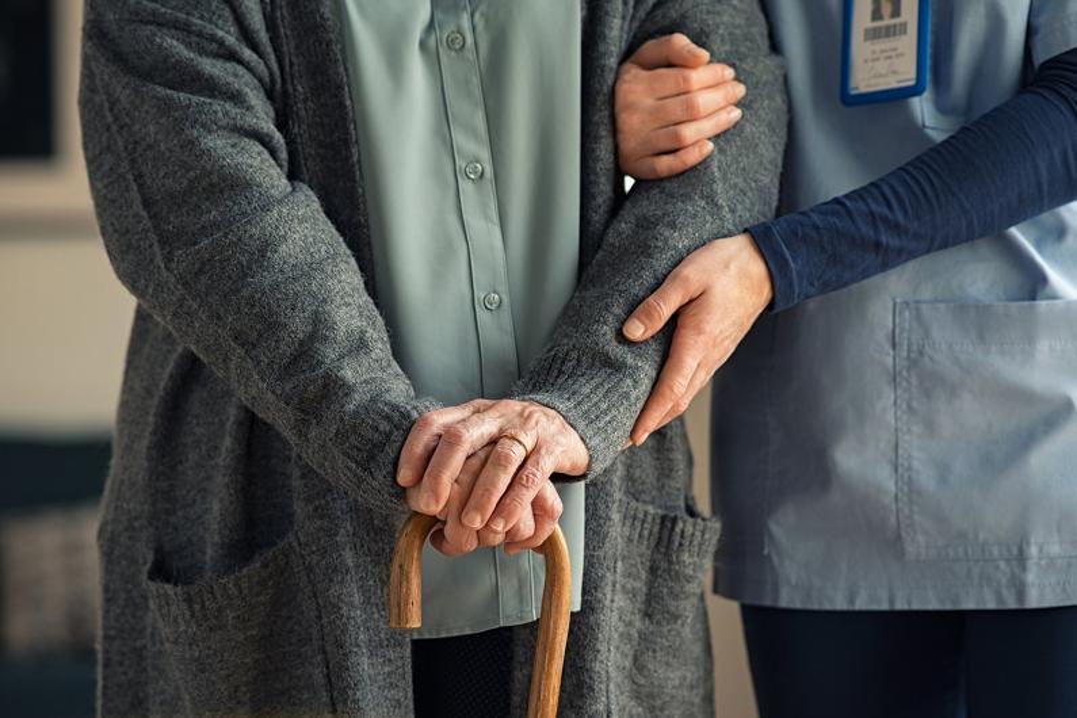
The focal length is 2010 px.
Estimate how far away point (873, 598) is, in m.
1.830
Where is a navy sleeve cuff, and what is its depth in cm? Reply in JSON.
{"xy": [776, 264], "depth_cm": 171.7}
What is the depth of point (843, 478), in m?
1.837
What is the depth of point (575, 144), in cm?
174.3
